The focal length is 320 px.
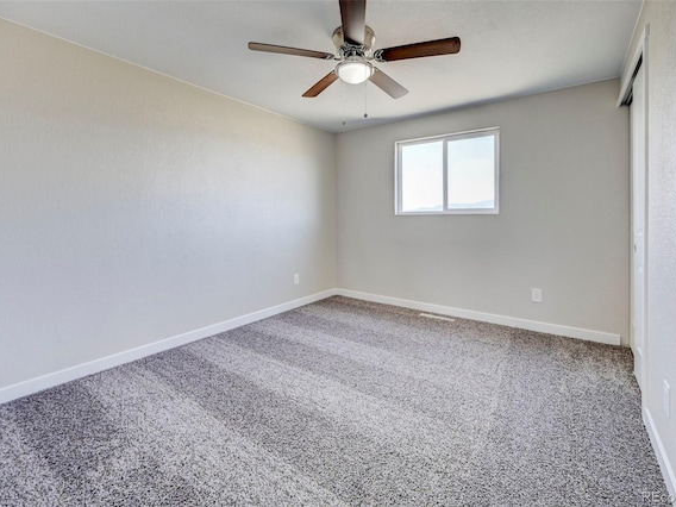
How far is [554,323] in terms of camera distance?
3.16 metres

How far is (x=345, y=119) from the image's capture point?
3.97 m

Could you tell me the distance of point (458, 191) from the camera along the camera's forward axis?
371 cm

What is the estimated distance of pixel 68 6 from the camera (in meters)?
1.87

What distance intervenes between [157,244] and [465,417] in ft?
8.82

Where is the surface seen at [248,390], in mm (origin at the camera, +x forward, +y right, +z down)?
(2166, -604, 923)

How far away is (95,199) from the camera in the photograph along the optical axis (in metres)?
2.41

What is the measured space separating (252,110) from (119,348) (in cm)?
263

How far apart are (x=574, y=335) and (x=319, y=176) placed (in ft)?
11.2

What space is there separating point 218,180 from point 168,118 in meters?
0.68

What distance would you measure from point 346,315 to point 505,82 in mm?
2800

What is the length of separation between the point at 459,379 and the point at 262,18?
8.83 feet

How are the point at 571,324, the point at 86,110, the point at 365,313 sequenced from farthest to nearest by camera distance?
the point at 365,313, the point at 571,324, the point at 86,110

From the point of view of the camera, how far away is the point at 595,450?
1562mm

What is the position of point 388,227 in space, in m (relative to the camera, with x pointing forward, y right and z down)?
(4.27, 0.67, -0.34)

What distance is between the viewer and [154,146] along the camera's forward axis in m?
2.73

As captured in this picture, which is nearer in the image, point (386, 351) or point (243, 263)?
point (386, 351)

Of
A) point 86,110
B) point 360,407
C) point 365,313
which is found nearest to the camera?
point 360,407

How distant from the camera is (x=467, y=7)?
6.09 ft

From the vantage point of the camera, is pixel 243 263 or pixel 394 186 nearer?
pixel 243 263

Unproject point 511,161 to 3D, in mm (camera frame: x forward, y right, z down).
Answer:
(3296, 1767, -941)

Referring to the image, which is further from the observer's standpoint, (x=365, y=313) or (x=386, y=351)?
(x=365, y=313)

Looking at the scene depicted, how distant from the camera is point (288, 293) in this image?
410 cm
